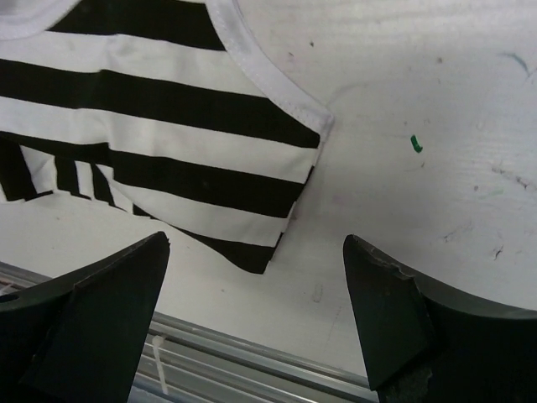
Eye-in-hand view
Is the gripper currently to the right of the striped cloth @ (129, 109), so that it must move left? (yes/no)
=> Yes
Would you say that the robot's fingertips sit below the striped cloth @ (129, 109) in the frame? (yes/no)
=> Yes.
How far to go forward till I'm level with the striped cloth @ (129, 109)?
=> Close to 6.8 cm.
